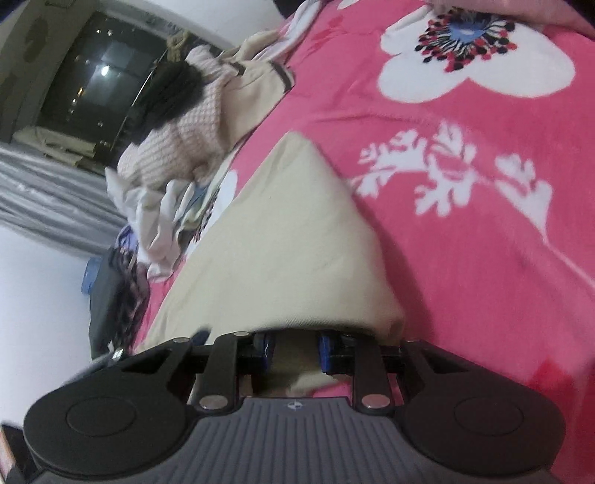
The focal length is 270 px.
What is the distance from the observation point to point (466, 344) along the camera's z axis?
0.364 ft

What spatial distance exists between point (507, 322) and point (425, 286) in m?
0.051

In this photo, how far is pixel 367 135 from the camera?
0.698 ft

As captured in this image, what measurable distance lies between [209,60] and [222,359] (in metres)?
0.584

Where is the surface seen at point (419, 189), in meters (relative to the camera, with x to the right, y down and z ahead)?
(0.078, -0.041, 0.159)

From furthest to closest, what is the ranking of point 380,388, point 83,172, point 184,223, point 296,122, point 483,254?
1. point 83,172
2. point 184,223
3. point 296,122
4. point 483,254
5. point 380,388

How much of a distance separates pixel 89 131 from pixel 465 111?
3648mm

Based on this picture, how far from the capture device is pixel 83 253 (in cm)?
153.6

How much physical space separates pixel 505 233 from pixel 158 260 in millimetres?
532

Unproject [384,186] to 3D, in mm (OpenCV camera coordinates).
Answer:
(61, -47, 182)

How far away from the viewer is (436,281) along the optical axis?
0.134 metres

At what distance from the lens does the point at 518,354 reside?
9.0cm

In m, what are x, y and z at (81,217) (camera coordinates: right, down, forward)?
(-1.401, -0.240, 1.411)

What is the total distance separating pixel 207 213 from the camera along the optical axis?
457 millimetres

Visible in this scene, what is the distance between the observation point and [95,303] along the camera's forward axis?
0.654 m

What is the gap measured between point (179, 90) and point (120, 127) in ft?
10.168

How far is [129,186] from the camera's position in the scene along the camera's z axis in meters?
0.471

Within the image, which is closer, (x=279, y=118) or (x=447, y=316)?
(x=447, y=316)

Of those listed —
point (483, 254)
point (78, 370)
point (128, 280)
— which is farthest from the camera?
point (78, 370)

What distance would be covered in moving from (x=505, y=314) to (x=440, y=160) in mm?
101

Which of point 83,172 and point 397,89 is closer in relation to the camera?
point 397,89

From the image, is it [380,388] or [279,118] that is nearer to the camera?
[380,388]

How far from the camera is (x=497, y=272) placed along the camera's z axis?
109 mm
